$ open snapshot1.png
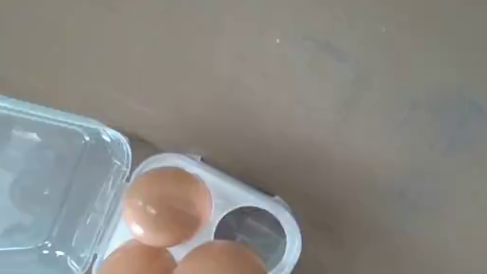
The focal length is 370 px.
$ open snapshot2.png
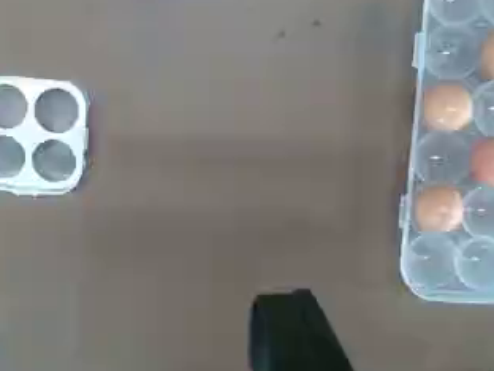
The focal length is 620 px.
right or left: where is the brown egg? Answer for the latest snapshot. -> right
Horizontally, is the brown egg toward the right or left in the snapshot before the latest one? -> left
